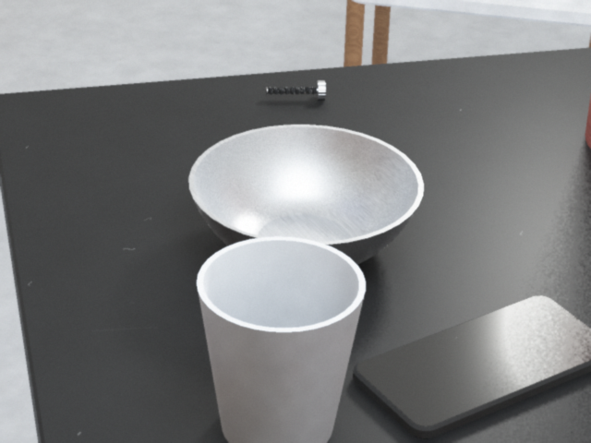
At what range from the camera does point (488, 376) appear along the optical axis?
2.983ft

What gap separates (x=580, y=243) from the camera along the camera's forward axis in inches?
41.09

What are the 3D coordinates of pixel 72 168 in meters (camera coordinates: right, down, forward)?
(-0.151, -0.036, 1.105)

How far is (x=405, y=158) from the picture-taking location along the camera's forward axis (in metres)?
1.03

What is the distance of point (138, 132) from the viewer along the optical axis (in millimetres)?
1150

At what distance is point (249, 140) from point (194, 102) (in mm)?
143

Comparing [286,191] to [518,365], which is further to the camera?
[286,191]

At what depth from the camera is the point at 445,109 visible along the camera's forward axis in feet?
3.91

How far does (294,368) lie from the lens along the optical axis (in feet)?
2.67

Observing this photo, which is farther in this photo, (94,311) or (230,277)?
(94,311)

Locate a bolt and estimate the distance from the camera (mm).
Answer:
[300,90], 1194 mm

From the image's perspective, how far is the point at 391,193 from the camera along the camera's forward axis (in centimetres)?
103.8

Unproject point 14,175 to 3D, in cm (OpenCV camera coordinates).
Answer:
(-18.9, -3.1, 109.5)

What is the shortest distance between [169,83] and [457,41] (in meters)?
2.19

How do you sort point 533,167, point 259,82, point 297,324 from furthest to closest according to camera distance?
point 259,82
point 533,167
point 297,324

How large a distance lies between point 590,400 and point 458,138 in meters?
0.30

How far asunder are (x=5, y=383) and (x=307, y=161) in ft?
4.50

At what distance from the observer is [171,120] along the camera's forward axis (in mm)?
1167
